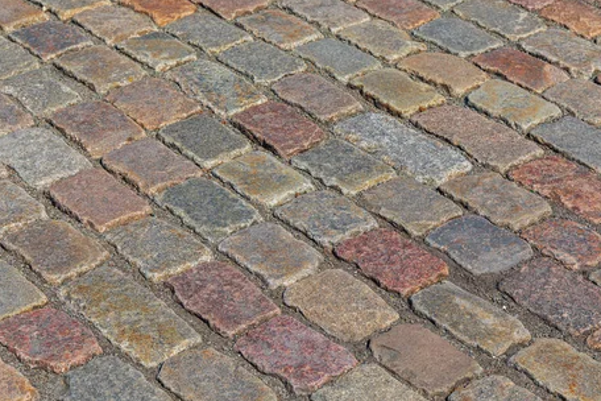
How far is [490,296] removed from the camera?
3.28 metres

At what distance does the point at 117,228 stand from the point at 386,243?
75cm

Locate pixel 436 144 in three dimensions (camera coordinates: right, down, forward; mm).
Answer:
(426, -175, 3858)

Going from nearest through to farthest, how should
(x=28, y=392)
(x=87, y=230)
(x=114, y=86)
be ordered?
(x=28, y=392) < (x=87, y=230) < (x=114, y=86)

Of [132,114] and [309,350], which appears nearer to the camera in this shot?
[309,350]

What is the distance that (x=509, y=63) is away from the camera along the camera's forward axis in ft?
14.0

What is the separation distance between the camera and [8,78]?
4122mm

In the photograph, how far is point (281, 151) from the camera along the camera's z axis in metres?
3.79

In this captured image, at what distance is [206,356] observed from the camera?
3040 millimetres

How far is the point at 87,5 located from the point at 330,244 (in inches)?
64.7

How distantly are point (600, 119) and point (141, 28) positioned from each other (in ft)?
5.37

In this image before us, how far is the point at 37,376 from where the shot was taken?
2963mm

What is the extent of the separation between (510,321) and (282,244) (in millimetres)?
664

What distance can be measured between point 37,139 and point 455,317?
1453 millimetres

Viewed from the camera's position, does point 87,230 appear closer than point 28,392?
No

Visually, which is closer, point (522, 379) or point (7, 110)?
point (522, 379)

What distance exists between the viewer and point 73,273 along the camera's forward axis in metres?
3.29

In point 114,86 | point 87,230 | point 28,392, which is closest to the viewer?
point 28,392

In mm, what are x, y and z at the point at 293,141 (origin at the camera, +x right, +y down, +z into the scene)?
(-23, -182, 3837)

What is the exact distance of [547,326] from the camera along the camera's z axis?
3183mm

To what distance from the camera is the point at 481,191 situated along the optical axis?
3.65m

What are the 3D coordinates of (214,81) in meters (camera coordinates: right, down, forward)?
(-0.29, -0.40, 4.12)

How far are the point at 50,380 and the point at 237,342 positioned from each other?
1.54ft
